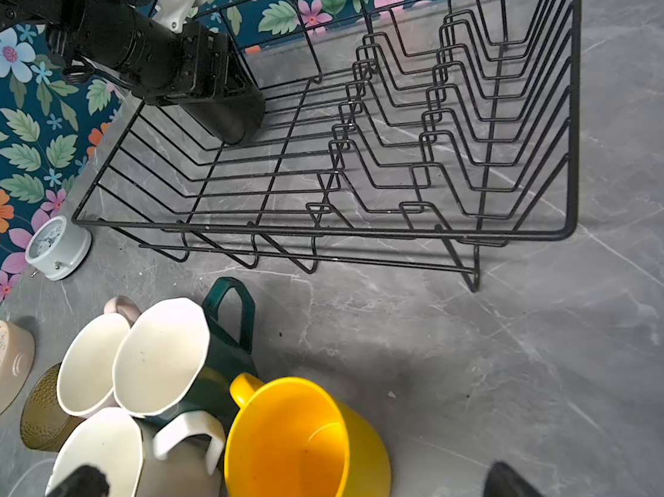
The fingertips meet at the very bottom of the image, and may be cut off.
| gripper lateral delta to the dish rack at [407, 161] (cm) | 12.8 right |
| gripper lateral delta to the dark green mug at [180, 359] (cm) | 8.8 left |
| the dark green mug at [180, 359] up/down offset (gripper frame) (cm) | 14.1 down |
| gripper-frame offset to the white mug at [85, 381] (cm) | 17.5 left, 16.5 down, 20.7 forward |
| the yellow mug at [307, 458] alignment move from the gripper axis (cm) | 1.8 right, 18.5 down |
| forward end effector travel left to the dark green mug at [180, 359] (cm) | 20.5 |
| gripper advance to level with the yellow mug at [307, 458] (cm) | 14.8 |
